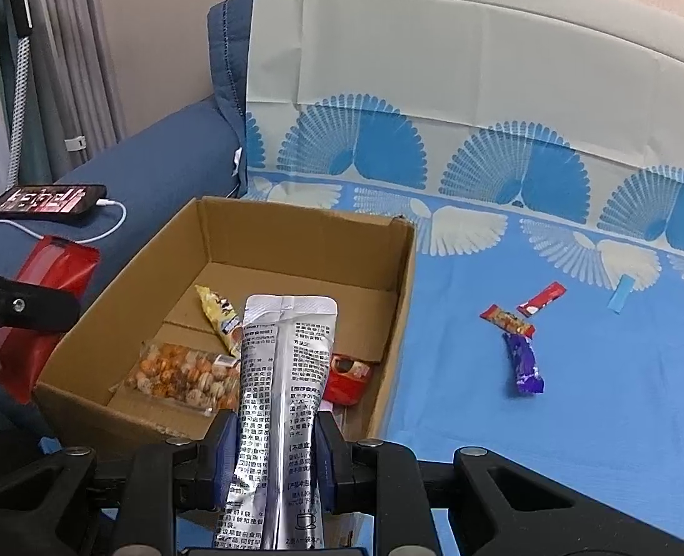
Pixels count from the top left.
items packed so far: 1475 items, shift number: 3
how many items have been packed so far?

1475 items

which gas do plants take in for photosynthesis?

carbon dioxide

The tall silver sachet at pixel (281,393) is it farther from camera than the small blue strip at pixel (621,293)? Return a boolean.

false

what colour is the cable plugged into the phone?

white

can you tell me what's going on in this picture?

a robot gripper is holding a shiny packet over an open box of snacks, with a few more small wrapped items lying on a patterned cloth nearby.

